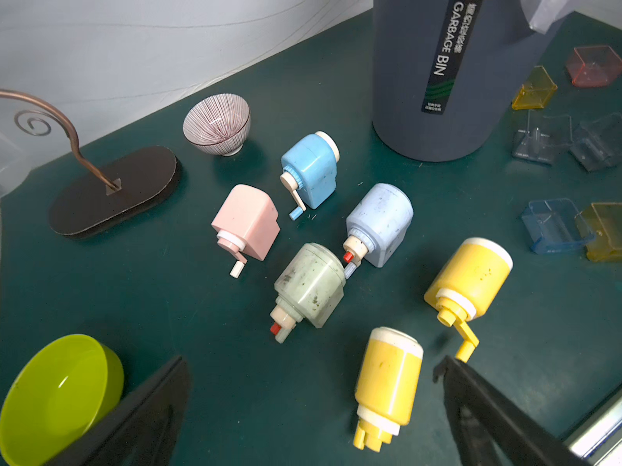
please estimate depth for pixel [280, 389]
11.6 inches
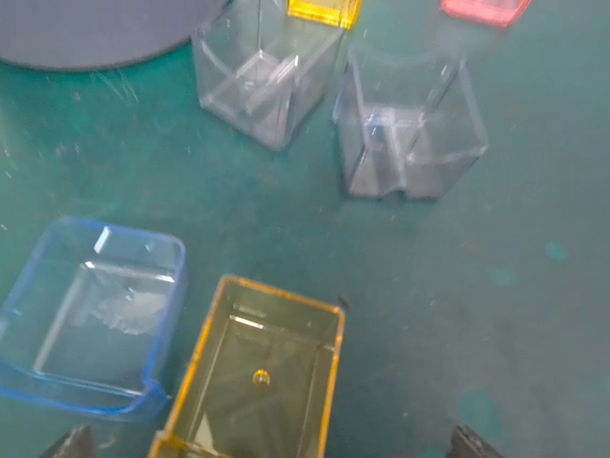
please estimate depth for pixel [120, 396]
4.9 inches
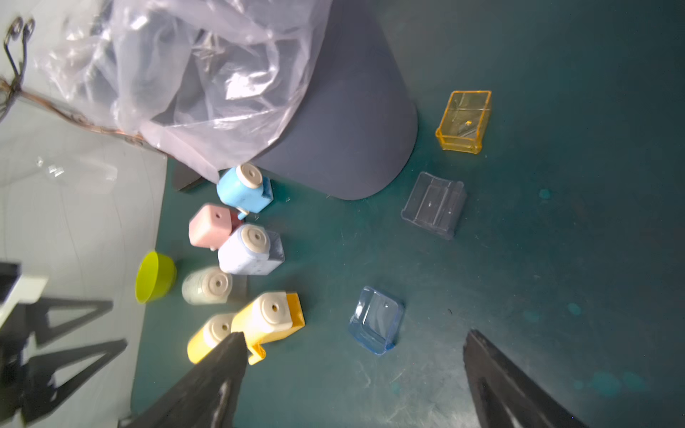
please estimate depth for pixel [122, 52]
4.6 inches
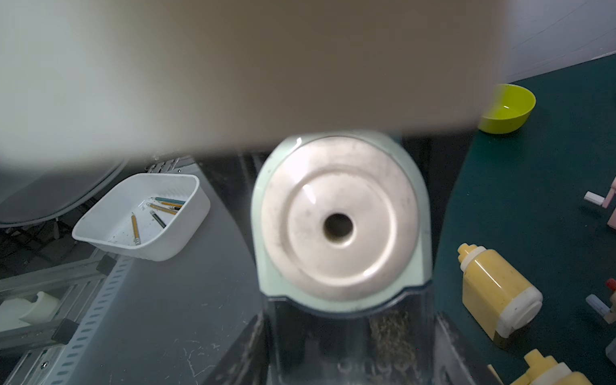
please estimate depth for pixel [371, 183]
2.9 inches
